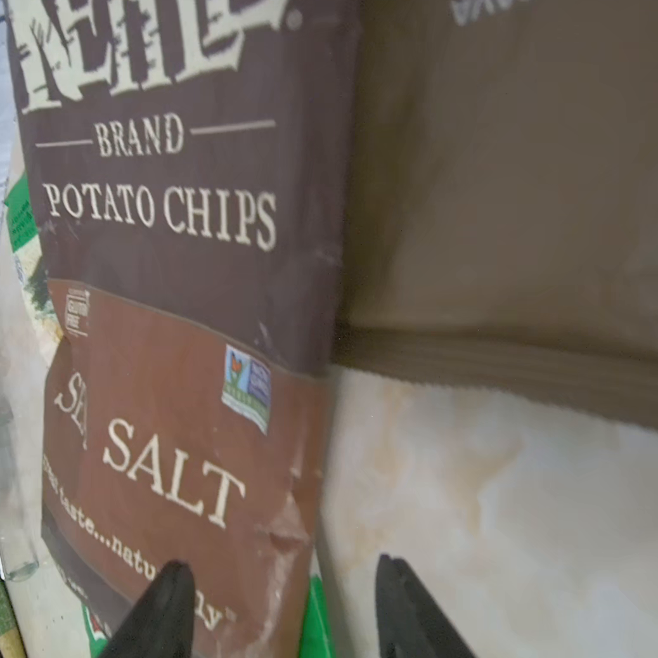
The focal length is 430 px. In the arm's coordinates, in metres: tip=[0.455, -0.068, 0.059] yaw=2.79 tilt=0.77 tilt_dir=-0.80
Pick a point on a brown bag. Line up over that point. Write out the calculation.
Brown bag: pixel (537, 69)
Going straight down, the gripper lands at: (383, 491)
Error right in the picture ≈ 0.034 m
Error up in the picture ≈ 0.098 m
Picture right, in the arm's axes = (cos(yaw), sin(yaw)) = (cos(2.79), sin(2.79)) = (-0.939, 0.344)
Picture up, in the arm's axes = (-sin(yaw), cos(yaw)) = (-0.344, -0.939)
Move = error right * picture right + error up * picture up = 0.034 * (-0.939, 0.344) + 0.098 * (-0.344, -0.939) = (-0.066, -0.080) m
Target = tip + move = (0.455, -0.068) + (-0.066, -0.080) = (0.389, -0.148) m
Distance to move = sqrt((-0.066)^2 + (-0.080)^2) = 0.104 m
Lined up already (within 0.02 m)? 0.104 >= 0.02, so no
